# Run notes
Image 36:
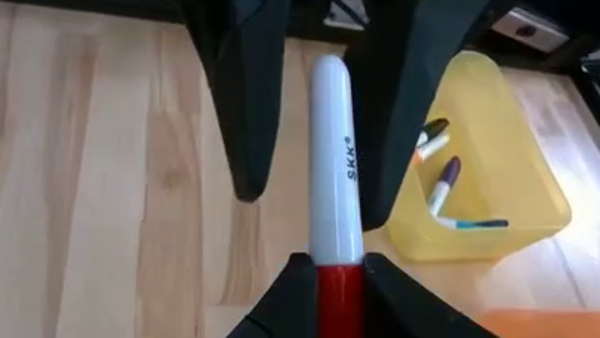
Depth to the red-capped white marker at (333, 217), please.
The red-capped white marker at (333, 217) sits about 10.4 centimetres away.
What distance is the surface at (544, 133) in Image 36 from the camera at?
That's 51.7 centimetres.
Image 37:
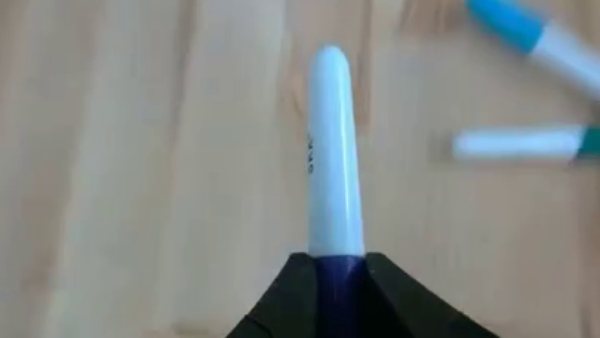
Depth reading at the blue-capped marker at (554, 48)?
21.9 centimetres, roughly.
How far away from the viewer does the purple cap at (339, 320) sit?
Looks like 9.2 centimetres.
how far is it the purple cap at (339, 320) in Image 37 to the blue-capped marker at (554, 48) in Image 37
I get 18.6 centimetres.
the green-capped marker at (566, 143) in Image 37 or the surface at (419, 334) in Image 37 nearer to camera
I'd say the surface at (419, 334) in Image 37.
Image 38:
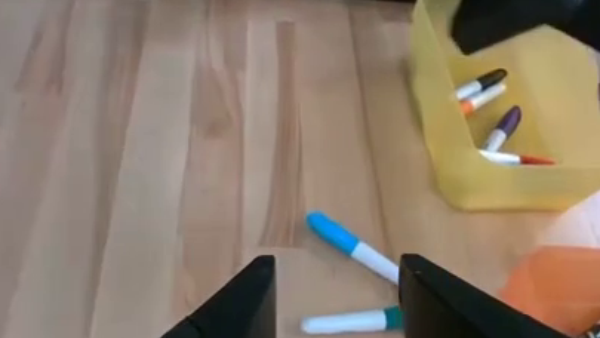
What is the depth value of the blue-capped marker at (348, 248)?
About 31.5 centimetres.
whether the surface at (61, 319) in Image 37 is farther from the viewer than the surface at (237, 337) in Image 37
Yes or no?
Yes.
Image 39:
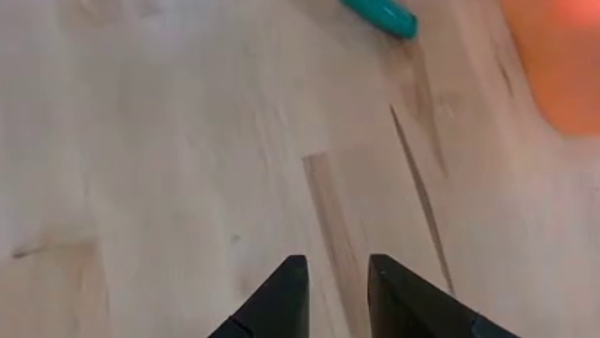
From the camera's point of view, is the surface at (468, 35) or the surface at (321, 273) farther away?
I'd go with the surface at (468, 35).
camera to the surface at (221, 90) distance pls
21.1 centimetres or so.
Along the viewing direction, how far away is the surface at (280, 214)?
Maybe 19.7 centimetres.
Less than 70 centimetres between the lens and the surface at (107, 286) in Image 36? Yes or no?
Yes.
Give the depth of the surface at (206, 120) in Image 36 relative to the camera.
The depth is 40.4 centimetres.
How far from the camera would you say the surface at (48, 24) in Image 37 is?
Around 24.8 centimetres.
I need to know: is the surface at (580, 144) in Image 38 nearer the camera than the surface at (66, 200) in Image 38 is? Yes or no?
No.
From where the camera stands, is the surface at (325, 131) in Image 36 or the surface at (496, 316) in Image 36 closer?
Looks like the surface at (325, 131) in Image 36.
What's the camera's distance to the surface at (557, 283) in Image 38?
The surface at (557, 283) in Image 38 sits about 29.4 centimetres away.
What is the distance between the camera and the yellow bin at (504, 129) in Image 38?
Looks like 39.7 centimetres.
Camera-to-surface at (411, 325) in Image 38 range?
I'd say 9.6 centimetres.
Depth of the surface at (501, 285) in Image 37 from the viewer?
I'd say 19.3 centimetres.
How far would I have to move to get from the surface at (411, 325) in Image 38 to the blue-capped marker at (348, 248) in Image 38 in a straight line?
Estimated: 22.0 centimetres.
